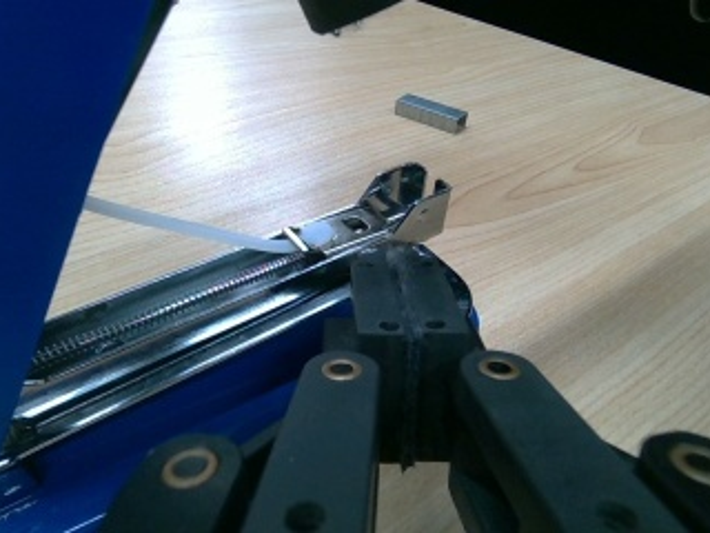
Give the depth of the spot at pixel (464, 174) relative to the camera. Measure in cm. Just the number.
21
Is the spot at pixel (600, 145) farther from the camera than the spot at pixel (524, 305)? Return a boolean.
true
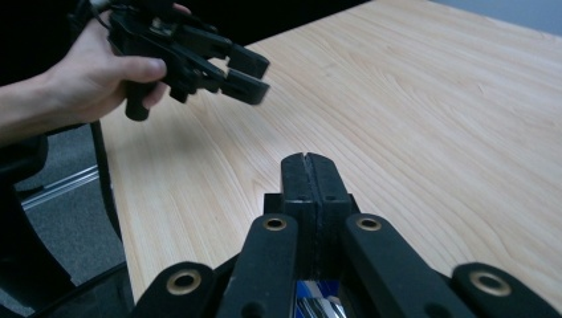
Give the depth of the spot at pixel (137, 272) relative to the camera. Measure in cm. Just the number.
23
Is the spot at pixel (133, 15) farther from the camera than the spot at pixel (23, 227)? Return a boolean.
false
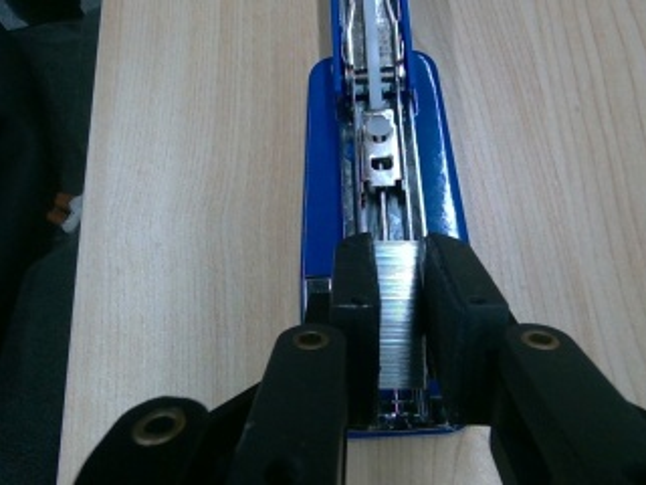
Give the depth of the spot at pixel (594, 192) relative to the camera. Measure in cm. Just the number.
15
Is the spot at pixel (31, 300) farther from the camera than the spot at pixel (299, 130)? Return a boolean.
true
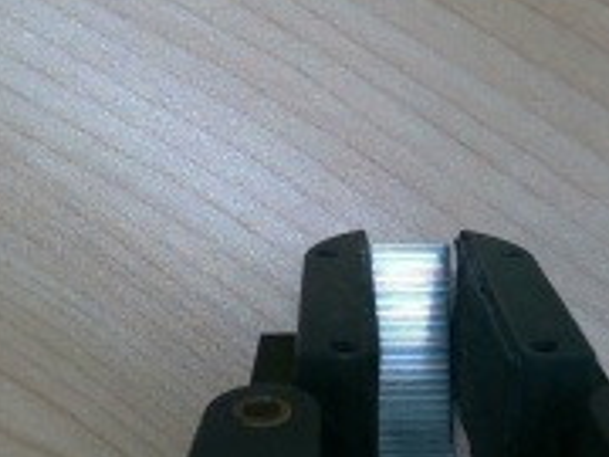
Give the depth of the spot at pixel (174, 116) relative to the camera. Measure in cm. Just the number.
12
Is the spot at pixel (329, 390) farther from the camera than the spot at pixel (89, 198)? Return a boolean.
false
